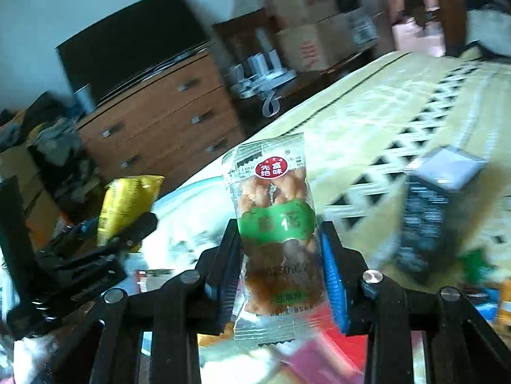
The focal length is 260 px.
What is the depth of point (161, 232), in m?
0.56
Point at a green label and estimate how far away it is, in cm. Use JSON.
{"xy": [291, 220], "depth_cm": 11.3}
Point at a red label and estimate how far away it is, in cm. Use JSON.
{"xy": [274, 167], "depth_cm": 12.2}
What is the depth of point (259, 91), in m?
1.46
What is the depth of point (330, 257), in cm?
9.5
